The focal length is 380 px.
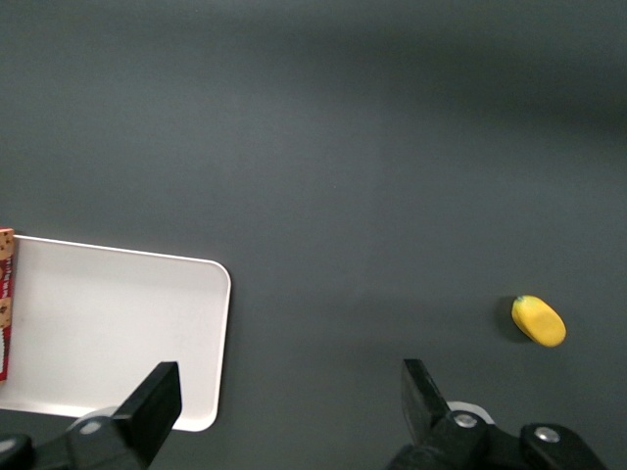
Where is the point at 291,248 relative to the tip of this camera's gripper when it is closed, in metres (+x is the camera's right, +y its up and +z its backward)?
(-0.022, 0.041, -0.362)

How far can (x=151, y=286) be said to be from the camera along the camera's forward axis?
1.737 ft

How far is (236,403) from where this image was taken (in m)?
0.55

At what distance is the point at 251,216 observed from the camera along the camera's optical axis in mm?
520

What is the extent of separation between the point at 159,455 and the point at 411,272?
0.45 m

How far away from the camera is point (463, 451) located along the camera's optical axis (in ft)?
0.29

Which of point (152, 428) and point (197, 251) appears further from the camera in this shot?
point (197, 251)

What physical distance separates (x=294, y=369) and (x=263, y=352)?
0.170 feet

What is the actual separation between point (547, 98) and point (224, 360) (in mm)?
573

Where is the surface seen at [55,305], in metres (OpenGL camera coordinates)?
(-0.370, -0.092, -0.535)

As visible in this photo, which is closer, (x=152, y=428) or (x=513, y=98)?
(x=152, y=428)

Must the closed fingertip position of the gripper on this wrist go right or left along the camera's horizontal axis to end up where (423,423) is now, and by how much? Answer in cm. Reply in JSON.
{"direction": "right", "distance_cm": 4.5}

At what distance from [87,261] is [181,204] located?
0.519 feet

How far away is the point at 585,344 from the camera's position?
1.791 feet

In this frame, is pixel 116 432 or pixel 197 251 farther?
pixel 197 251

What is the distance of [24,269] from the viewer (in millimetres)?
529

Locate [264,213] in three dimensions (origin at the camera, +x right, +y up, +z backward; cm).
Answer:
(-7.1, 3.6, -52.0)

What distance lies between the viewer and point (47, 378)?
1.775 ft

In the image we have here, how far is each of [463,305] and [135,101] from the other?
0.53m

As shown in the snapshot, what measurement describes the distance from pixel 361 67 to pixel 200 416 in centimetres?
53.8

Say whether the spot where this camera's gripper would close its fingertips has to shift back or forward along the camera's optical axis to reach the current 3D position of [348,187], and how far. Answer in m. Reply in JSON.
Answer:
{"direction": "forward", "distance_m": 0.354}

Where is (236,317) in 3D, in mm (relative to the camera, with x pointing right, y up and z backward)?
(-112, -109, -533)

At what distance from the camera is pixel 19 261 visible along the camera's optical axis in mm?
527

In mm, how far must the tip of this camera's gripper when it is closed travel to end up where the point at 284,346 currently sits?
390

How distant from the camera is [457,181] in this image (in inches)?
20.43
